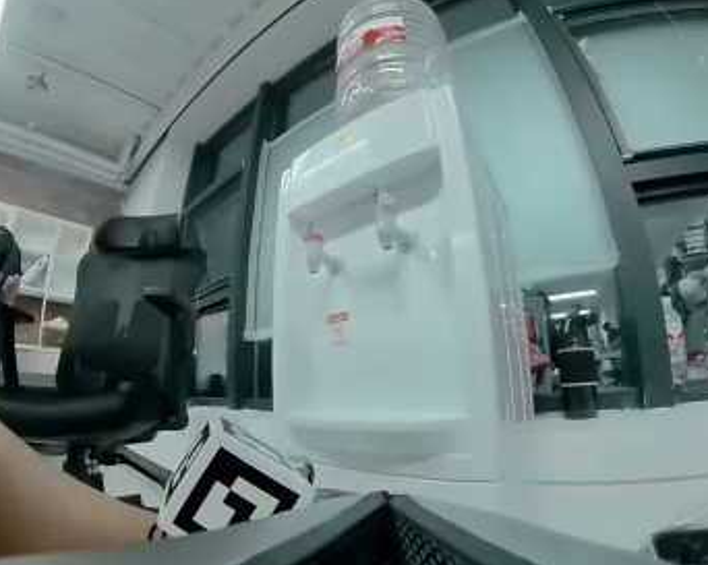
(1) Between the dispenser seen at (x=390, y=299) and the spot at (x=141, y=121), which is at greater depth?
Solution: spot at (x=141, y=121)
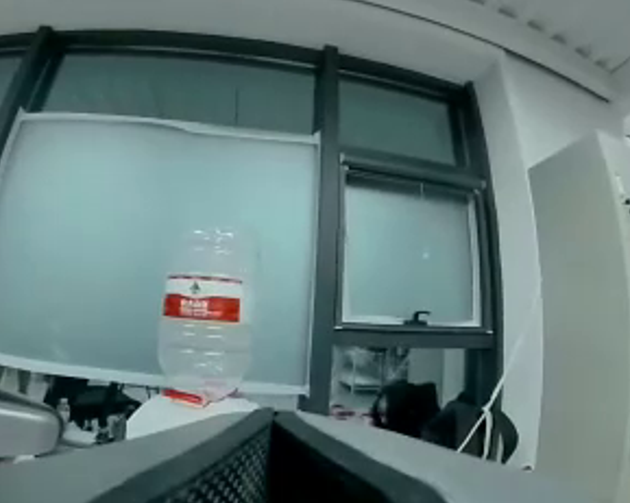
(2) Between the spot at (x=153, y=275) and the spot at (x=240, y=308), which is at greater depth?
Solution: spot at (x=153, y=275)
